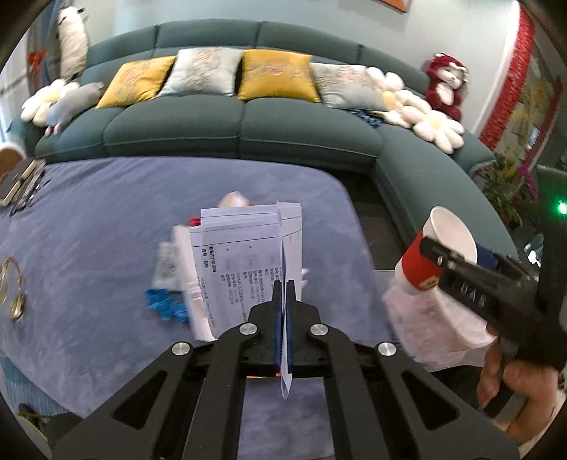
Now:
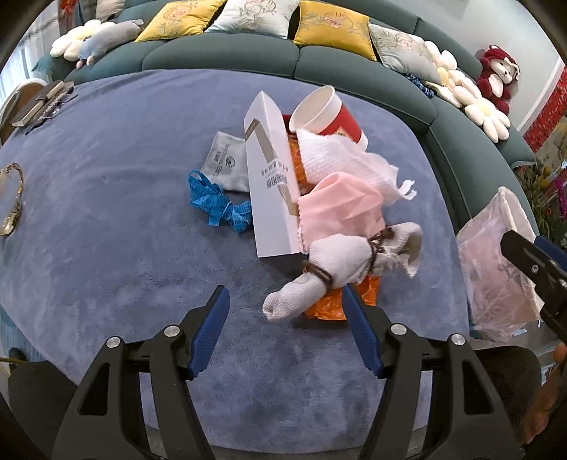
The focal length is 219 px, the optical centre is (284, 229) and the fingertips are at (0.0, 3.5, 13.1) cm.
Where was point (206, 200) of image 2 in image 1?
[157, 305]
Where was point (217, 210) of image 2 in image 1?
[166, 310]
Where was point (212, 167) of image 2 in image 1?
[160, 273]
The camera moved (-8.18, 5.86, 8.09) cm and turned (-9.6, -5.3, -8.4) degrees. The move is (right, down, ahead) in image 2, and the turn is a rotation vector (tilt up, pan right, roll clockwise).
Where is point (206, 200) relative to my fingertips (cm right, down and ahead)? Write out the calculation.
Same point in image 1: (157, 305)
Lens distortion: too large to triangulate
Estimated depth: about 18.1 cm
Right of the camera: about -6.8 cm
Down from the camera: about -2.5 cm
Offset = (right, down, depth) - fingertips = (-6.8, -2.5, 18.1) - (0.0, 3.5, 13.1) = (-6.8, -6.0, 5.0) cm
Is that point where the fingertips would close? no
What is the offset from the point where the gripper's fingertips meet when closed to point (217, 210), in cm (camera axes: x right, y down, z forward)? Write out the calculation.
Same point in image 1: (166, 310)
Lens distortion: too large to triangulate
Estimated depth: about 19.0 cm
Right of the camera: about -6.0 cm
Down from the camera: about -1.7 cm
Offset = (right, down, depth) - fingertips = (-6.0, -1.7, 19.0) - (0.0, 3.5, 13.1) = (-6.0, -5.2, 5.9) cm
Is that point where the fingertips would close? no
